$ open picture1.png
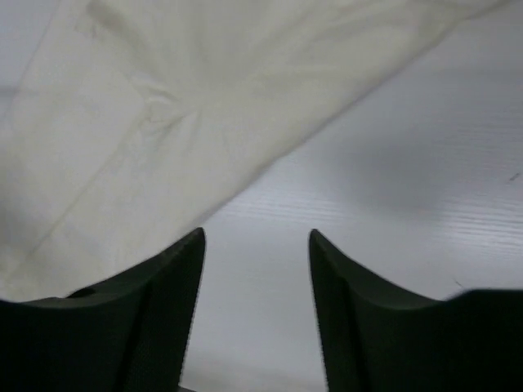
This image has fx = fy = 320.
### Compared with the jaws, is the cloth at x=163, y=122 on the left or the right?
Left

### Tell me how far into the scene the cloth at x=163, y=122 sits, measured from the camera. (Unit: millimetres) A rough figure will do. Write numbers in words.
Two hundred seventy-nine millimetres

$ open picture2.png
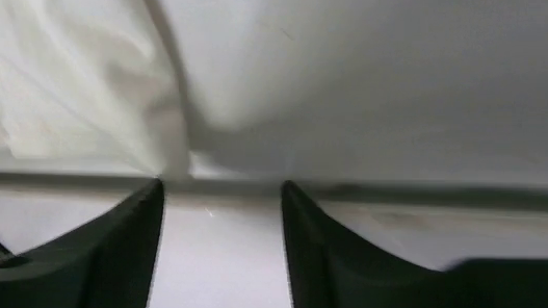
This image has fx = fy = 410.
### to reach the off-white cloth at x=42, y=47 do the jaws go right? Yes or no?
No

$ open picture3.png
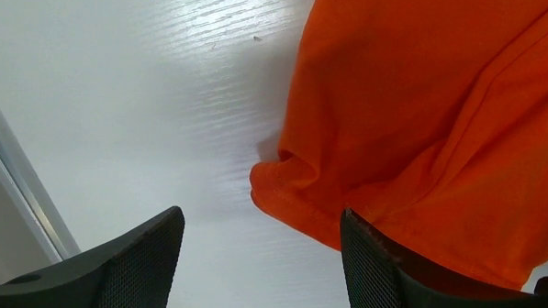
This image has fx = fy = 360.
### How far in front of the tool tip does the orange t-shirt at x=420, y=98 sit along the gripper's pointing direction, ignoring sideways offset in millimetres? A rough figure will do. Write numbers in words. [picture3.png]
Fifty-five millimetres

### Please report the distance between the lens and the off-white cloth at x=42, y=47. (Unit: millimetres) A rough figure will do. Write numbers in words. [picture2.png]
One hundred fifty-four millimetres

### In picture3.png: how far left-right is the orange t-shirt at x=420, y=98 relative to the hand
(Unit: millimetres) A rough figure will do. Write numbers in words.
Seventy-six millimetres right

